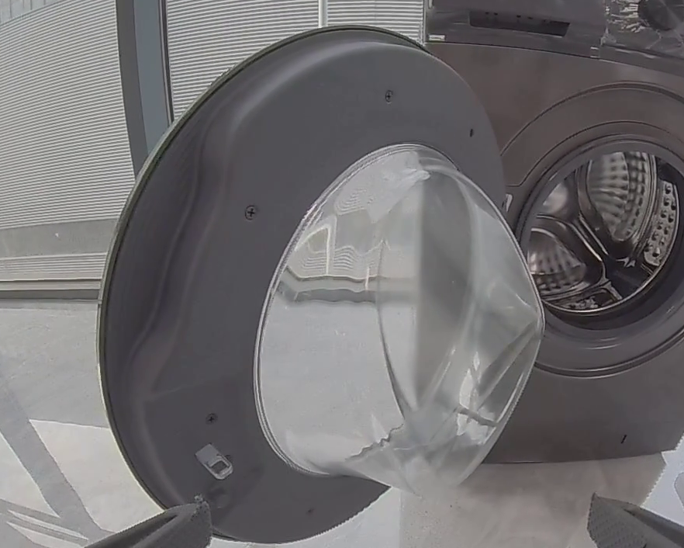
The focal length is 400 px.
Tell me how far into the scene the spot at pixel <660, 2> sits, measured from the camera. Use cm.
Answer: Close to 35.2 centimetres.
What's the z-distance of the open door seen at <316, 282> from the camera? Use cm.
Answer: 26.0 centimetres or so.
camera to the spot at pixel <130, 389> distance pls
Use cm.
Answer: Close to 20.1 centimetres.
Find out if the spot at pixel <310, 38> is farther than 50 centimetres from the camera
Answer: No.
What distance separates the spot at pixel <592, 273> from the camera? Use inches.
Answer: Around 30.6 inches.
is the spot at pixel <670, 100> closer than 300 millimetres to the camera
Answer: No.
